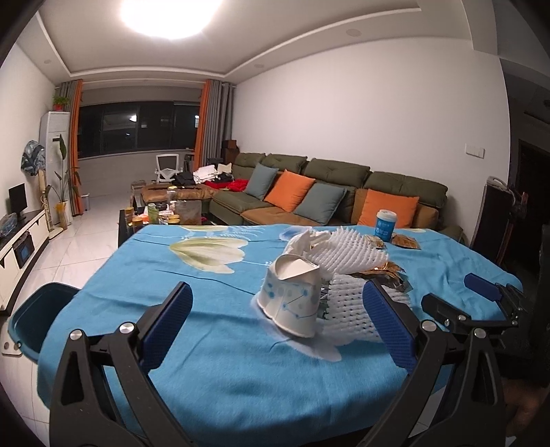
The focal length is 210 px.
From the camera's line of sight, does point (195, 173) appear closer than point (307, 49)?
No

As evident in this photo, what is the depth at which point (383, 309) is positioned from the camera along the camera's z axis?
0.093 m

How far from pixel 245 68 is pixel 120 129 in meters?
2.864

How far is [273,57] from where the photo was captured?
236.6cm

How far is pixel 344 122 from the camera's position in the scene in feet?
6.624

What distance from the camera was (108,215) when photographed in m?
2.590

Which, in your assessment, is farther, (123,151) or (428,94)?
(123,151)

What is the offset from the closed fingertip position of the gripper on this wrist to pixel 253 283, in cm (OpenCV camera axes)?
(-3.4, 5.4, 17.8)

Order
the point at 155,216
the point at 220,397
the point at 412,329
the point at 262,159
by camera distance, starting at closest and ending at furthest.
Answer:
the point at 412,329 → the point at 220,397 → the point at 155,216 → the point at 262,159

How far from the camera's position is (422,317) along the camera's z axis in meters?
0.234

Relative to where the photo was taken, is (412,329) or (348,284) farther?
(348,284)

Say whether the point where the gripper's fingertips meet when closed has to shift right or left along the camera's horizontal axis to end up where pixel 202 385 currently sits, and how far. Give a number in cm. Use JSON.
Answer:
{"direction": "left", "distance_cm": 6.5}

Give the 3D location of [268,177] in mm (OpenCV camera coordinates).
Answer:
(-99, -546, 2442)

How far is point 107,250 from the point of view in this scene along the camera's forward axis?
1.639 metres

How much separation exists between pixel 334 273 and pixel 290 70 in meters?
3.226

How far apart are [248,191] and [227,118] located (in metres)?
2.244

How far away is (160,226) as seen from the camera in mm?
473

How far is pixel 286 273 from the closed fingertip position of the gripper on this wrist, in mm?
93

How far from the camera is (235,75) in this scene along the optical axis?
308.9 cm

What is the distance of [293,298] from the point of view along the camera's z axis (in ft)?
0.724

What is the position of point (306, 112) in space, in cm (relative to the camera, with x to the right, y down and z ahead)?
(38.0, -142.3, 241.5)

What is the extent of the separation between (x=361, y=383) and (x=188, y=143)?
506.3cm

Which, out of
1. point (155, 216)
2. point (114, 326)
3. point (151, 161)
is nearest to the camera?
point (114, 326)

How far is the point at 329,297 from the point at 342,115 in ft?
7.558

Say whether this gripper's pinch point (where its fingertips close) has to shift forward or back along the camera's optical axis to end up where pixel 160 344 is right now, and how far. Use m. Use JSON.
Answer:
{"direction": "back", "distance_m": 0.058}

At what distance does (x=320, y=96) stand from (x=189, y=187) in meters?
2.035

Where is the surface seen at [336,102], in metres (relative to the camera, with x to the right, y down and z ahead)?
(0.679, -1.375, 2.041)
